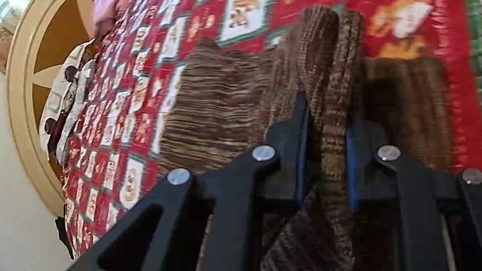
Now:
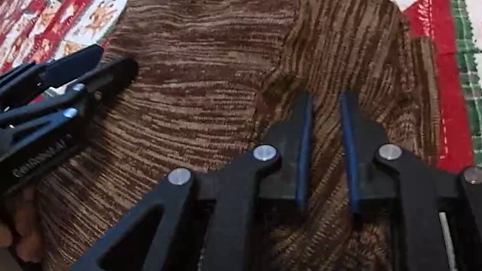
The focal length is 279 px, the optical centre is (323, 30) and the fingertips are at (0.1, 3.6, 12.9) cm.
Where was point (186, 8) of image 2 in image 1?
[232, 77]
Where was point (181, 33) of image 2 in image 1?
[230, 100]
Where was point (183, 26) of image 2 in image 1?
[231, 93]
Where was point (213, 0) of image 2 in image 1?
[250, 68]
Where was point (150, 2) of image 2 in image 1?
[201, 74]
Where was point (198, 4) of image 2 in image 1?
[240, 73]
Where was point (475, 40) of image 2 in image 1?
out of view
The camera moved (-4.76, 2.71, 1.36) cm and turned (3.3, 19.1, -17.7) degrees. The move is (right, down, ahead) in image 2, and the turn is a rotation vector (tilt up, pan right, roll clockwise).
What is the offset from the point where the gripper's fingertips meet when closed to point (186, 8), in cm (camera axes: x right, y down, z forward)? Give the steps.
Match in image 1: (232, 77)
Lens distortion: too large to triangulate
Depth by eye ≈ 14.7 cm
Right of the camera ≈ -7.9 cm
Down from the camera ≈ -1.3 cm
From the fingertips = (right, down, depth) - fingertips = (-7.9, -1.3, 14.7) - (0.1, 3.6, 12.9) = (-8.0, -4.9, 1.8) cm
If I closed now, would that point be between the fingertips? no
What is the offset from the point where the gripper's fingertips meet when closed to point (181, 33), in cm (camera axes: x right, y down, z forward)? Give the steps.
Match in image 1: (230, 100)
Lens distortion: too large to triangulate
Depth by eye ≈ 13.5 cm
Right of the camera ≈ -7.6 cm
Down from the camera ≈ 0.1 cm
From the fingertips = (right, down, depth) - fingertips = (-7.6, 0.1, 13.5) - (0.1, 3.6, 12.9) = (-7.7, -3.5, 0.6) cm
If I closed now, would that point be between the fingertips? no
